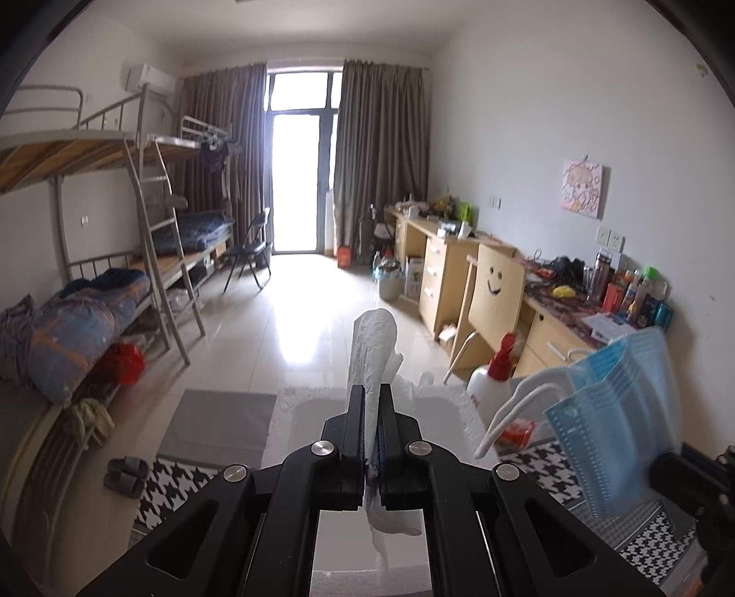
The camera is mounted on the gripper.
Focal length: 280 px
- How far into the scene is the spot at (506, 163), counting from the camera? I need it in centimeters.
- approx. 169.9 cm
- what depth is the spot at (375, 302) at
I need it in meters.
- approx. 2.517 m
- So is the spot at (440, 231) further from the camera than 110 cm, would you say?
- yes
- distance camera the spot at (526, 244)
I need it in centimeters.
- approx. 163.2 cm
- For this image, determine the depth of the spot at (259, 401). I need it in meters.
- approx. 0.424 m
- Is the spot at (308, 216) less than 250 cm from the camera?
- no
